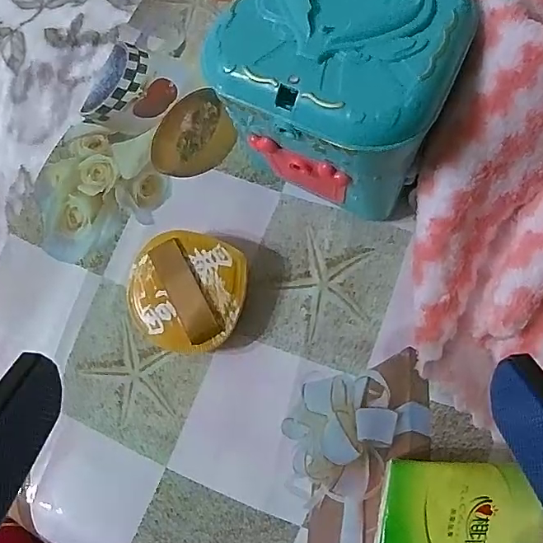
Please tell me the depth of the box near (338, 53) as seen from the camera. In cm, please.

15.0

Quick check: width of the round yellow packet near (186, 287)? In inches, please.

2.0

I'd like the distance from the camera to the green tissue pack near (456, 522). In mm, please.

145

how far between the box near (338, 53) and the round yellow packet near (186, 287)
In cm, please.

11.0

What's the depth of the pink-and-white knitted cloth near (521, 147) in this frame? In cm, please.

16.2

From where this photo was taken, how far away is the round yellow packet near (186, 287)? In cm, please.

20.1

